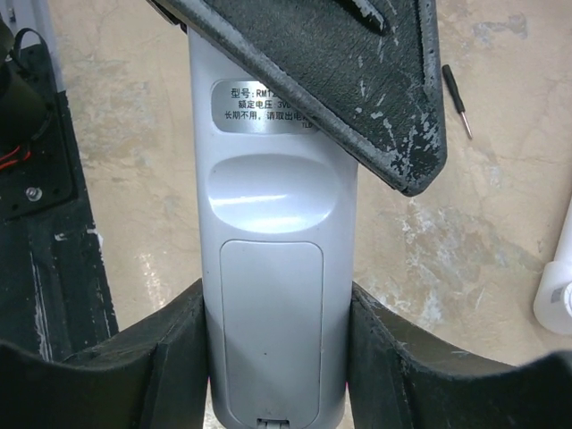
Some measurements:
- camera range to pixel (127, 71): 16.0 inches
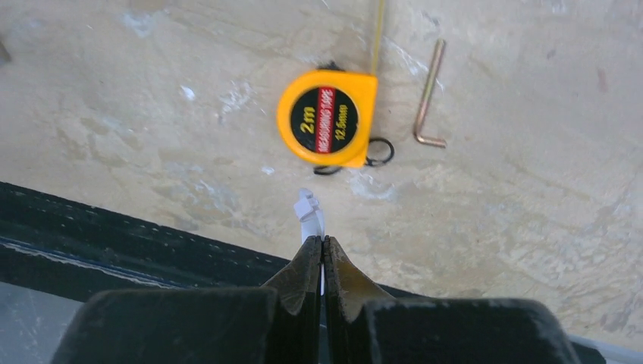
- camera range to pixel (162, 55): 7.9 inches
